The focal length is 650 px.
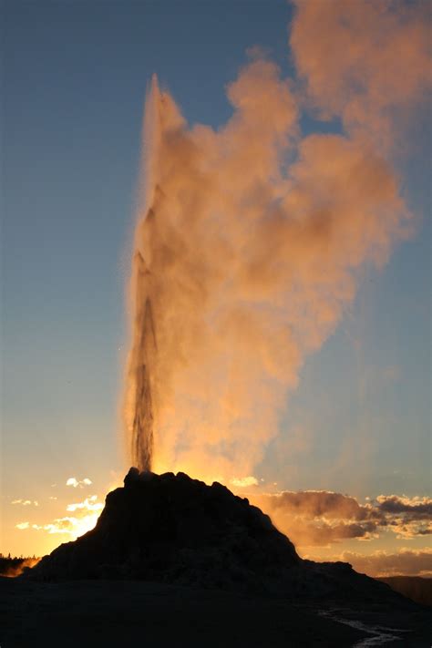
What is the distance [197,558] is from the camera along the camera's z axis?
3294 centimetres

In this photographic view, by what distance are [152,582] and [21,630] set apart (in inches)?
380

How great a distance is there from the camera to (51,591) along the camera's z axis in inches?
993

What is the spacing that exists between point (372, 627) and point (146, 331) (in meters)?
27.9

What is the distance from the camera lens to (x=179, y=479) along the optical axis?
37.9m

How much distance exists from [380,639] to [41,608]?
11755mm

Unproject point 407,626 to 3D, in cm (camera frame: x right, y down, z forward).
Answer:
(753, 1188, 2567)

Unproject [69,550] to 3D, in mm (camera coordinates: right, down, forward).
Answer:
(-8184, 12645, 36594)

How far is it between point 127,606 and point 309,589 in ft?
40.6

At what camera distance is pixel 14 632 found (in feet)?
63.6

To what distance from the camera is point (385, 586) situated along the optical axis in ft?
116

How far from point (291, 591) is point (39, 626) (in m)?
15.2

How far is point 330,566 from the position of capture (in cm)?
3716

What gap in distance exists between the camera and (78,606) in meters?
22.6

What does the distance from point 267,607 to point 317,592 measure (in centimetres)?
764

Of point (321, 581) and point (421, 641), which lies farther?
point (321, 581)

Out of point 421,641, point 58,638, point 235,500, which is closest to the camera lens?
point 58,638

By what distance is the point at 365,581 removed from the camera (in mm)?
35594

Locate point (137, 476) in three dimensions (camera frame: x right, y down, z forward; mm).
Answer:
(-4621, 8922, 38344)

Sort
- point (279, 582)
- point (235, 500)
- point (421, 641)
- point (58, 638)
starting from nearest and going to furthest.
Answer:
1. point (58, 638)
2. point (421, 641)
3. point (279, 582)
4. point (235, 500)

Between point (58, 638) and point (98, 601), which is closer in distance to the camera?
point (58, 638)

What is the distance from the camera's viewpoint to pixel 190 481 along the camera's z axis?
3806 cm

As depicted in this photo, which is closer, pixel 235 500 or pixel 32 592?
pixel 32 592
